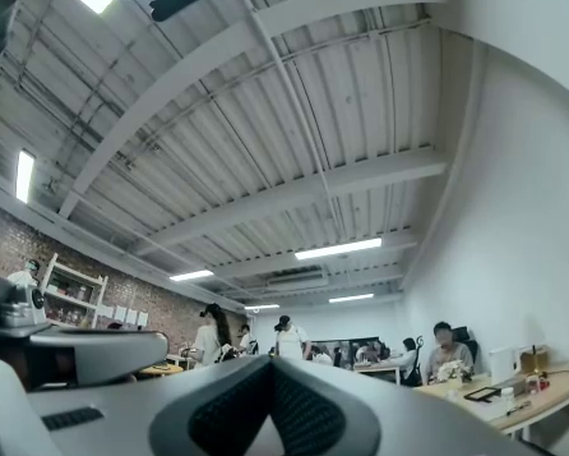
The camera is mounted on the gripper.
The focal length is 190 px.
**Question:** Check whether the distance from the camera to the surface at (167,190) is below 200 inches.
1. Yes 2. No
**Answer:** 1.

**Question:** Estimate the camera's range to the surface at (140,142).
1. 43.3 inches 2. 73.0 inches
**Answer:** 2.

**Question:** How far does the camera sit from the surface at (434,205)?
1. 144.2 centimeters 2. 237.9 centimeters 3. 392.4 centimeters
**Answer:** 2.

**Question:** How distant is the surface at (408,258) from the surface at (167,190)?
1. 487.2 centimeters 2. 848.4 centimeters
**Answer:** 1.

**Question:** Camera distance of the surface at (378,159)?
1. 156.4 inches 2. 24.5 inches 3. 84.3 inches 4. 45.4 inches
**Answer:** 3.

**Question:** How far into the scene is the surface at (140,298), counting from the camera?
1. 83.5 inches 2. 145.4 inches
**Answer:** 2.

